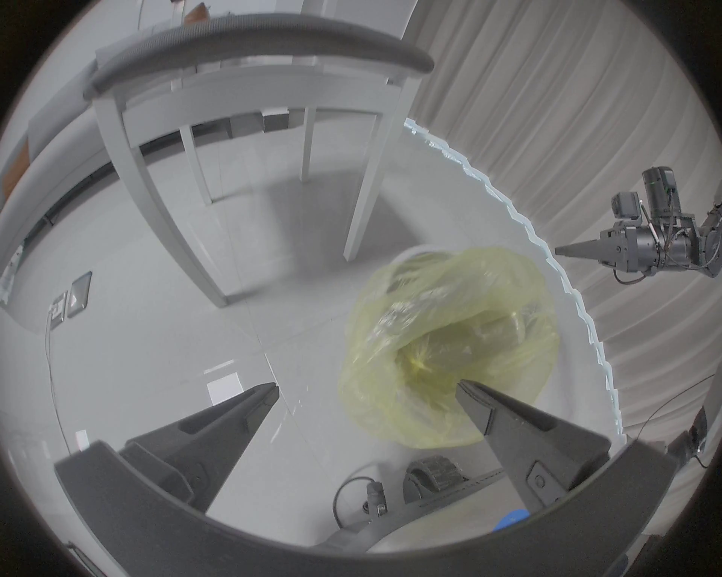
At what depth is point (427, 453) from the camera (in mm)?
331

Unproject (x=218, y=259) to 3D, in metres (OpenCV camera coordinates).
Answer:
(-0.362, -0.075, 0.422)

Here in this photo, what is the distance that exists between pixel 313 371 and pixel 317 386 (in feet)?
0.105

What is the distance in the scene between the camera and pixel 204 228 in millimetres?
450

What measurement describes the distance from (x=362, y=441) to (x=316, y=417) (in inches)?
4.08

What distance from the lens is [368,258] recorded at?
53.4 cm

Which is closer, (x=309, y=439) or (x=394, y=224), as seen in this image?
(x=309, y=439)

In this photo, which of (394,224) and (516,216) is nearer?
(394,224)

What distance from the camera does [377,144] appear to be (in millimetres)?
257

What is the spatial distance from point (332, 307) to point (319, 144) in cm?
83.1

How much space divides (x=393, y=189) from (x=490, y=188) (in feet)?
2.851

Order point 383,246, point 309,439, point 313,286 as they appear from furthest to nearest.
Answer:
point 383,246, point 313,286, point 309,439

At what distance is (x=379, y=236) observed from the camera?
22.94 inches

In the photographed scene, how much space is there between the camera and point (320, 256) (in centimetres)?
49.8

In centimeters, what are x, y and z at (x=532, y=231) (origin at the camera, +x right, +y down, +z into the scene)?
(107.9, -36.6, 95.0)

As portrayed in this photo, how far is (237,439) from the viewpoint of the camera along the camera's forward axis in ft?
0.184

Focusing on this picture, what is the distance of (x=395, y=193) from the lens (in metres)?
0.718

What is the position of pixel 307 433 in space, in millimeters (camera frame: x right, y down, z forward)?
(-102, 273, 308)

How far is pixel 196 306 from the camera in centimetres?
35.8

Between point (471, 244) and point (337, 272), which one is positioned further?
point (471, 244)

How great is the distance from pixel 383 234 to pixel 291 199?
318 mm

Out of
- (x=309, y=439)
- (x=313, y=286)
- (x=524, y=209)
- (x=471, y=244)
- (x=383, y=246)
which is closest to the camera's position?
(x=309, y=439)

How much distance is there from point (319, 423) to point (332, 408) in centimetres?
3.8
